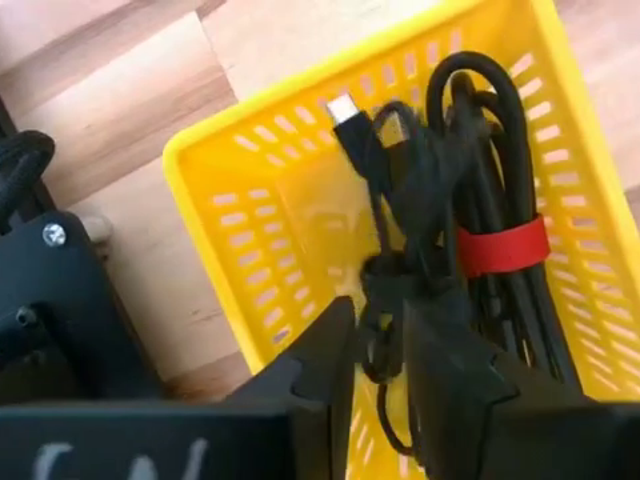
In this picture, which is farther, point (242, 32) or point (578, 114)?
point (242, 32)

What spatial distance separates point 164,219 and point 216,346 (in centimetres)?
6.1

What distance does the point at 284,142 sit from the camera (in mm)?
149

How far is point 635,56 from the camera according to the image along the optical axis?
149mm

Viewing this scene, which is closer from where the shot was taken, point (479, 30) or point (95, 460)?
point (95, 460)

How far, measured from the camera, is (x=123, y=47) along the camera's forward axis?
18.7 centimetres

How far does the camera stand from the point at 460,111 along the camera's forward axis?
4.85 inches

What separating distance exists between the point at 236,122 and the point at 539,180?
96 mm

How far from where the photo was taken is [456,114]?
124mm

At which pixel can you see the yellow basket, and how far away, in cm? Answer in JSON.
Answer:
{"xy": [274, 227], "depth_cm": 16.7}

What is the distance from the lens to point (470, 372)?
6.6cm

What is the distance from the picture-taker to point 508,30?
11.7 cm

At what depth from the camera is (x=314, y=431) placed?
0.147ft

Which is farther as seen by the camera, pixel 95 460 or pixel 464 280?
pixel 464 280

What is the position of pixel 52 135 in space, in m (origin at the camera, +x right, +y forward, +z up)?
(-0.120, 0.199, 0.047)

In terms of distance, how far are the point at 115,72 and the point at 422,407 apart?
7.20 inches

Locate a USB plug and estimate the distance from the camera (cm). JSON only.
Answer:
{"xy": [348, 115], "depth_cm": 12.9}

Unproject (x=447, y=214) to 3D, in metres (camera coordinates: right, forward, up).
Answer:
(0.039, 0.130, 0.008)

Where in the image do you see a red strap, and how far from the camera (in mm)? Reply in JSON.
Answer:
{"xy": [499, 247], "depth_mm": 125}

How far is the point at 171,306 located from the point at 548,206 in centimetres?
16.0
